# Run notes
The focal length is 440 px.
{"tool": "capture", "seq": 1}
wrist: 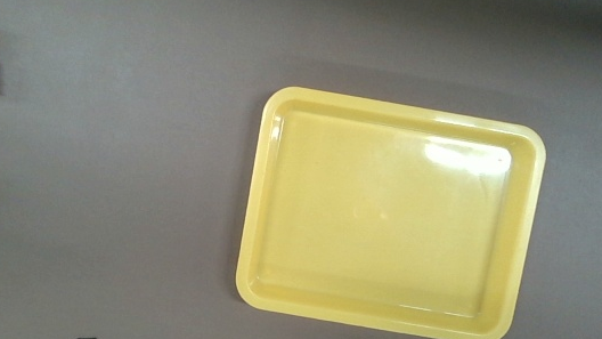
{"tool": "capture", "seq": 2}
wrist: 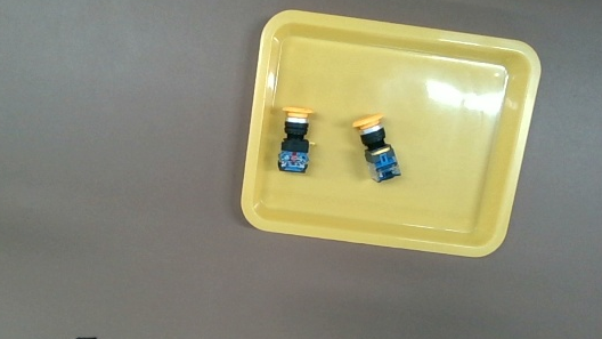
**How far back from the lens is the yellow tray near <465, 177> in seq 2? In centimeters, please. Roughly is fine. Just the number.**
56

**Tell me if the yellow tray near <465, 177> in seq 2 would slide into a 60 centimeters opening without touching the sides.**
yes

